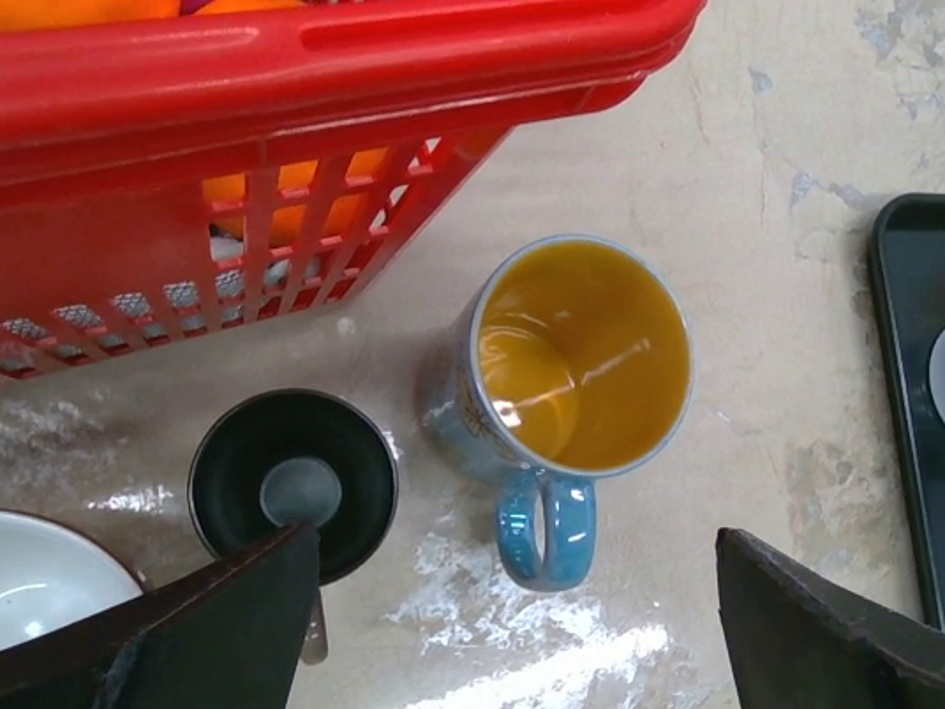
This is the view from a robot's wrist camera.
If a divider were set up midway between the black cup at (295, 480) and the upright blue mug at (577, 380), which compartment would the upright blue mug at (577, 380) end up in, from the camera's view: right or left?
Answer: right
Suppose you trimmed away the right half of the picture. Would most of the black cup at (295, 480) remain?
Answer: yes
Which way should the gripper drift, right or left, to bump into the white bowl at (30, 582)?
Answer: left
